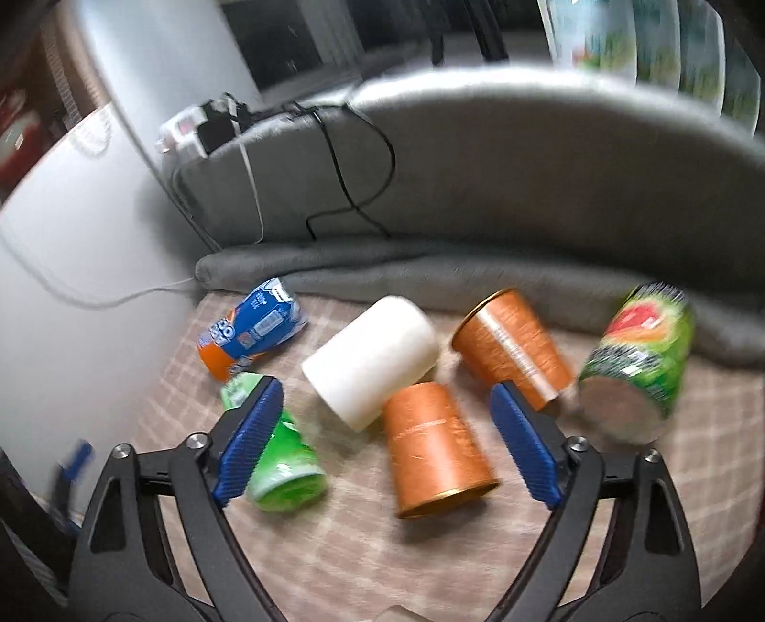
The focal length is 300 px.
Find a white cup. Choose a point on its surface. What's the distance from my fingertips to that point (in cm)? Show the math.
Where the fingertips would meet: pixel (386, 383), depth ≈ 12.9 cm
White cup: pixel (388, 346), depth ≈ 20.6 cm
Forward = object depth − fingertip depth = 20.6 − 12.9 = 7.7 cm
Right of the fingertips ≈ 0.2 cm
Down from the fingertips ≈ -0.6 cm
Total distance = √(forward² + right² + down²) = √(7.7² + 0.2² + (-0.6)²) = 7.7 cm
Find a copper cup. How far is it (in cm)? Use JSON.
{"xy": [439, 469], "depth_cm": 14.4}
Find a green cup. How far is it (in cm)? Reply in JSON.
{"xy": [288, 476], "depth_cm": 16.8}
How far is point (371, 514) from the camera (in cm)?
18.8
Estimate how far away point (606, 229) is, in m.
0.188
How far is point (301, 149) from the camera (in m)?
0.240
